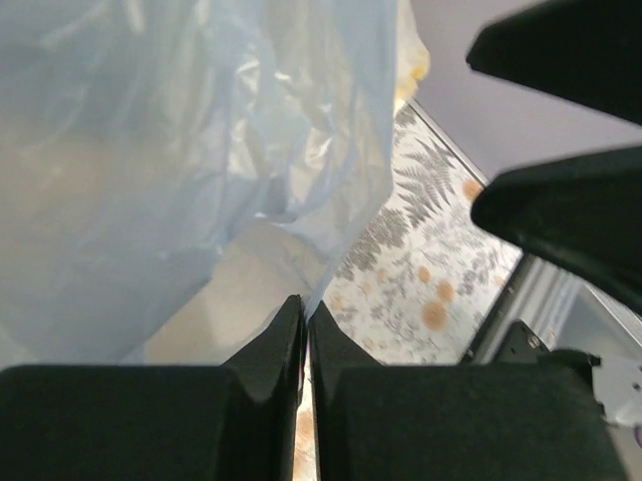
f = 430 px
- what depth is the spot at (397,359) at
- 53.1 cm
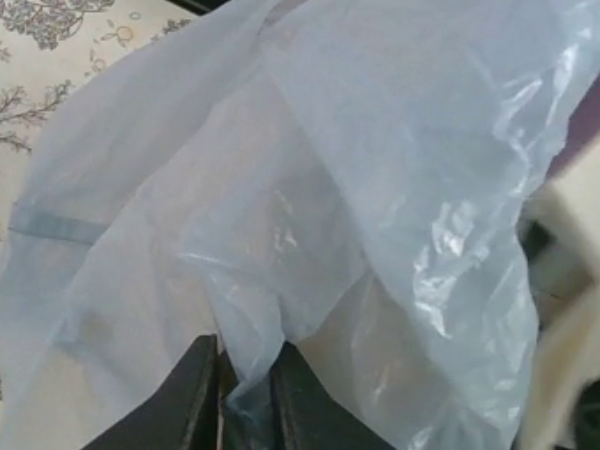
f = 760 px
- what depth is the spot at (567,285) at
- 12.8 cm
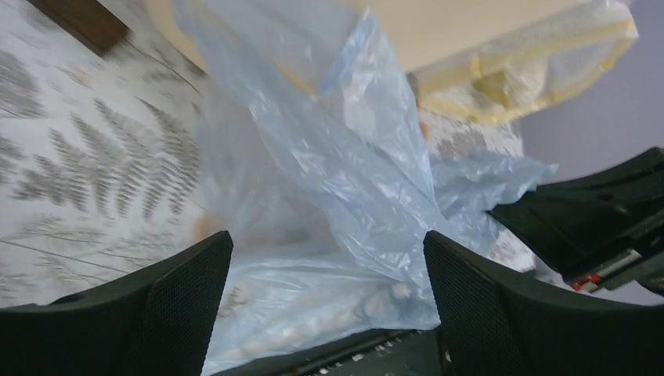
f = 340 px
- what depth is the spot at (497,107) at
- 59.1 cm
